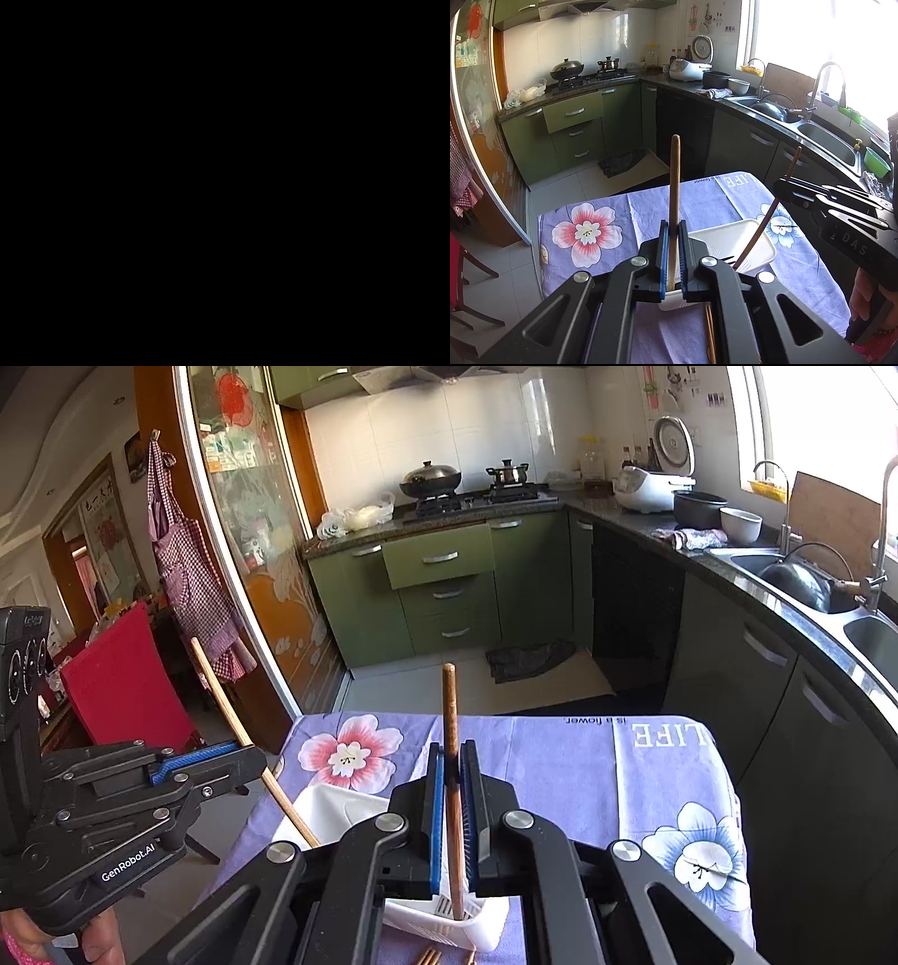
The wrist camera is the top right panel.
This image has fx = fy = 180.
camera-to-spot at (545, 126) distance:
1142 mm
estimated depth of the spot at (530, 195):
1345 mm
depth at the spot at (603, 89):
1288 mm
